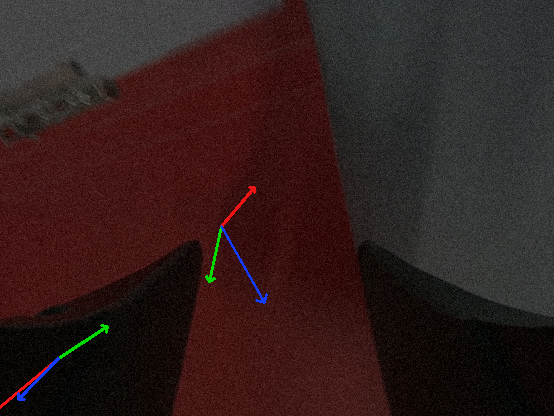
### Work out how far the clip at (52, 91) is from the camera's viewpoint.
about 21.8 centimetres

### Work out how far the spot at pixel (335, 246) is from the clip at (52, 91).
about 19.6 centimetres

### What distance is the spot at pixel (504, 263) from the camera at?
about 17.4 centimetres

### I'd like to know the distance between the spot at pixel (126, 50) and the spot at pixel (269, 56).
about 8.1 centimetres

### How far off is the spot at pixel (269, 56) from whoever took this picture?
about 18.6 centimetres

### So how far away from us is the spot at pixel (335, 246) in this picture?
about 18.4 centimetres

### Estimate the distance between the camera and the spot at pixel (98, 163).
about 21.6 centimetres

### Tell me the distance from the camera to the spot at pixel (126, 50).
about 19.5 centimetres

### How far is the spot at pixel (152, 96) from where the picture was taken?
about 20.4 centimetres

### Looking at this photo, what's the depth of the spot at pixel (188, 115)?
about 20.0 centimetres

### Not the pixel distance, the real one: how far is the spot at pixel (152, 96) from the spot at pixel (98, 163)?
about 5.5 centimetres

